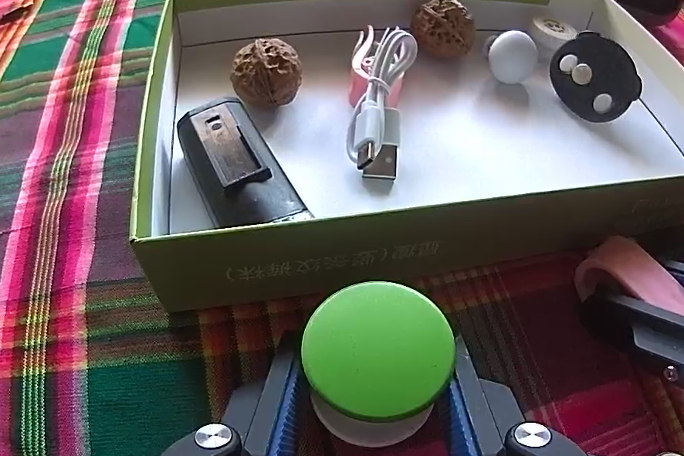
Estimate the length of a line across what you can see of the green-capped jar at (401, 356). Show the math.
Physical size ~ 3.3 cm
Edge pixels: (308, 381), (455, 343)
Size in pixels = sqrt((455 - 308)**2 + (381 - 343)**2) = 152 px
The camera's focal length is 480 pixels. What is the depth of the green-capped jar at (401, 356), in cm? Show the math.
Depth = focal length * physical size / size in pixels = 480 * 3.3 / 152 = 10.4 cm
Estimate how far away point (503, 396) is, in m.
0.091
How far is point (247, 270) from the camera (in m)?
0.122
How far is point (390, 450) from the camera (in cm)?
11.6
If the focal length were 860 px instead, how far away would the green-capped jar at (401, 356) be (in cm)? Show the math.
Depth = focal length * physical size / size in pixels = 860 * 3.3 / 152 = 18.7 cm
